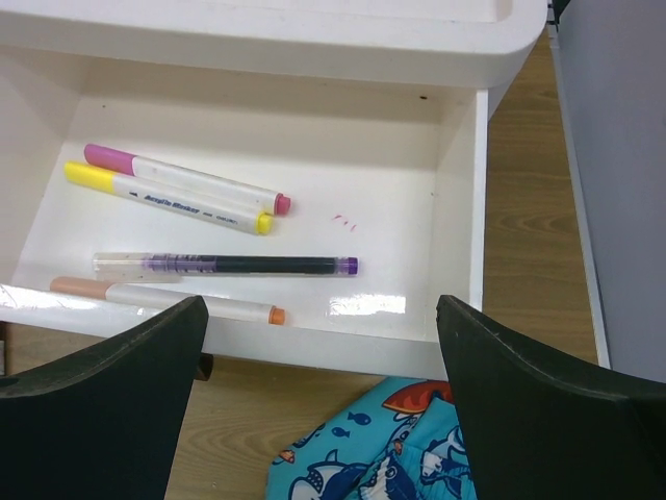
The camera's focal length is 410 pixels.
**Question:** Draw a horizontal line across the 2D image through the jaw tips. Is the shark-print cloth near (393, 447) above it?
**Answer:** Nope.

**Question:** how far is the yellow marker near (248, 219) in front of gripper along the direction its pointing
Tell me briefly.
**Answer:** Approx. 7.9 centimetres.

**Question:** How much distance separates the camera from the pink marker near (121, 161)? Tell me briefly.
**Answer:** About 23.2 centimetres from the camera.

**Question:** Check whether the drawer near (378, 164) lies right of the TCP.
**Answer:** yep

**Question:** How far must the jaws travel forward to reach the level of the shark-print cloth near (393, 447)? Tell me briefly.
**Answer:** 0.8 centimetres along the approach axis.

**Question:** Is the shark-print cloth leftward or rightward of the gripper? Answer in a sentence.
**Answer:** It's right for the shark-print cloth.

